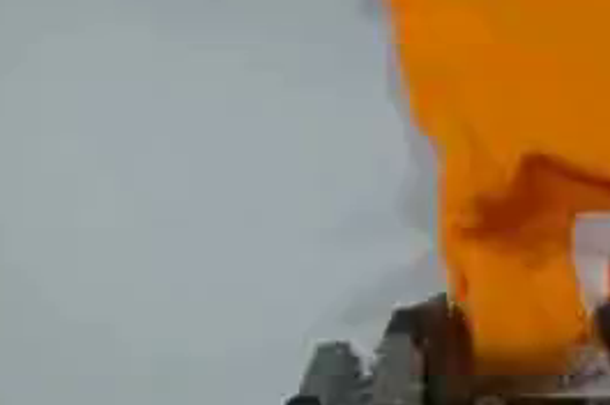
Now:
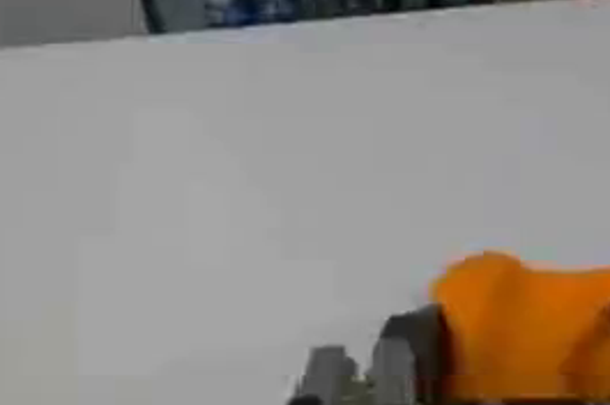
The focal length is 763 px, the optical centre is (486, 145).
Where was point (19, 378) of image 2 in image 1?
[129, 32]
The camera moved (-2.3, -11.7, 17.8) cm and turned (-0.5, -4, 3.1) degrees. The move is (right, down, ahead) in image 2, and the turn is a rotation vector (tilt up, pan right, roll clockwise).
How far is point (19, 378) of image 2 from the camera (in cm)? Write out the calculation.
Same point in image 1: (129, 32)
Lens distortion: small
Without the rotation = (129, 32) rotated by (0.5, 4, -3.1) degrees = (186, 46)
Parallax in y = 46 - 378 = -332 px
Pixels from centre = 46 - 145 = -99 px
Depth = (focal length × move down - pixels from centre × move ahead) / parallax = (763 × (-11.7) - (-99) × 17.8) / (-332) = (-8927.1 - (-1762.2)) / (-332) = -7164.9 / (-332) = 21.6 cm
